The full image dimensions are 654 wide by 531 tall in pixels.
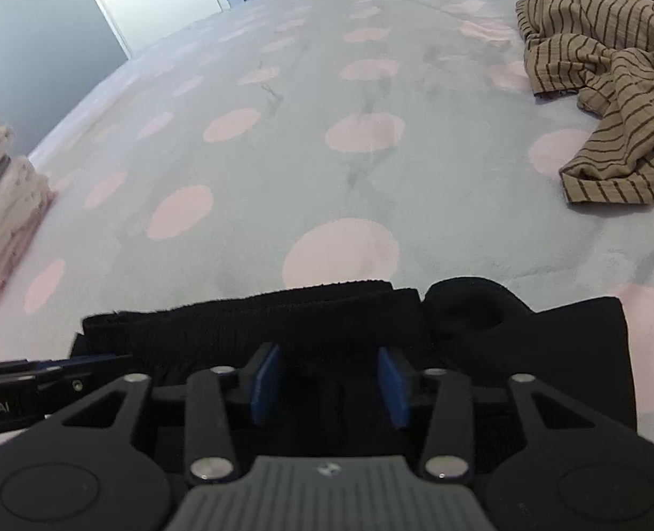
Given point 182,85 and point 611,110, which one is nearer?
point 611,110

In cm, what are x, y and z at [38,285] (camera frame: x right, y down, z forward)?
(-32.4, 2.4, 36.3)

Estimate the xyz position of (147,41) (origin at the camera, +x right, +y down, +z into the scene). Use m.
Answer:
(-1.208, -1.488, 2.177)

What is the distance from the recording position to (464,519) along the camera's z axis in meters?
0.044

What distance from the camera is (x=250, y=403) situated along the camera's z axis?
0.085 meters

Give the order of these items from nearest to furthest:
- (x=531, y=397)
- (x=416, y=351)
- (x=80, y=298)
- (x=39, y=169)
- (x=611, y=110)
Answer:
(x=531, y=397) → (x=416, y=351) → (x=611, y=110) → (x=80, y=298) → (x=39, y=169)

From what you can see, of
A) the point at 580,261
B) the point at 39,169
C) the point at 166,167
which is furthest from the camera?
the point at 39,169

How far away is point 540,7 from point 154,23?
101.18 inches

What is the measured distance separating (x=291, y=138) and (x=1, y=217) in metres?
0.407

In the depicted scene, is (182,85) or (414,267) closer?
(414,267)

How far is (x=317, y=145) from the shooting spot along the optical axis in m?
0.346

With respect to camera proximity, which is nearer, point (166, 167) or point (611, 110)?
point (611, 110)

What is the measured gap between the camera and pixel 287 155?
35.0 centimetres

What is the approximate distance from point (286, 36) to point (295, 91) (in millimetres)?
301

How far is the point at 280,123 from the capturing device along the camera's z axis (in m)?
0.398

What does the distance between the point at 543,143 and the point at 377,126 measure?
144 millimetres

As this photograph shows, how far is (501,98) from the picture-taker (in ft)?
1.020

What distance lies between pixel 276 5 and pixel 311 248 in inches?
39.58

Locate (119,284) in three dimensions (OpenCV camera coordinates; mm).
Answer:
(-176, 17, 308)

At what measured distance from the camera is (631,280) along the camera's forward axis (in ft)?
0.547

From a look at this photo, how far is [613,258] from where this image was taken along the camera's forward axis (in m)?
0.179

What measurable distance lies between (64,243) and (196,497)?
1.505 ft

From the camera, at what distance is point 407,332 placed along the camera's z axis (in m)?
0.144
